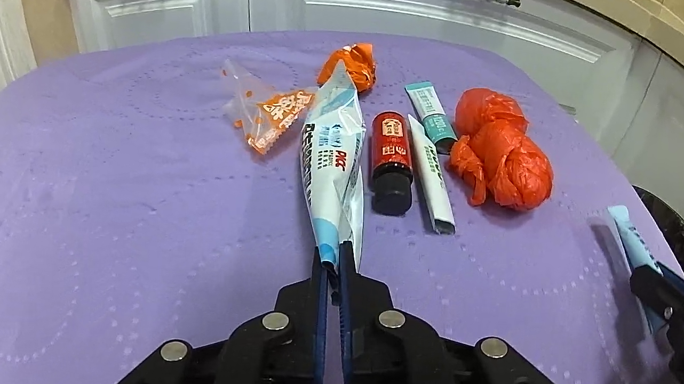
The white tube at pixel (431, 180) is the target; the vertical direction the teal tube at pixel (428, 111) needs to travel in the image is down.
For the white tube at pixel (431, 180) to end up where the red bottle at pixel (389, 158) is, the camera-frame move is 2.3cm to the left, 1.2cm up and 0.2cm forward.
